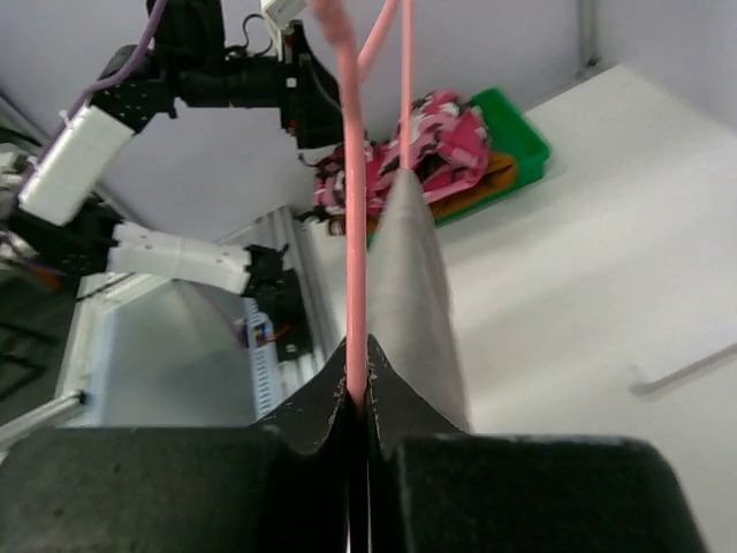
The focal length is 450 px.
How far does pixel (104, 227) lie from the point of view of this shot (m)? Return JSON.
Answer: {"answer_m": 0.612}
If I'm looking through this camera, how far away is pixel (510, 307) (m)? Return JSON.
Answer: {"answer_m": 0.672}
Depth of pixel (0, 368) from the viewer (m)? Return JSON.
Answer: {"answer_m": 2.475}
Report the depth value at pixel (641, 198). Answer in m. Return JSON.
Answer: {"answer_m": 0.692}
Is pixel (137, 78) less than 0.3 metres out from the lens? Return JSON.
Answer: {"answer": false}
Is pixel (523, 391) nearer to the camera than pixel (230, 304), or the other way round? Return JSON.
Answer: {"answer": "pixel (523, 391)"}
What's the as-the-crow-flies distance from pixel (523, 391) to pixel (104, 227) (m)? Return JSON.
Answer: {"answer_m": 0.608}
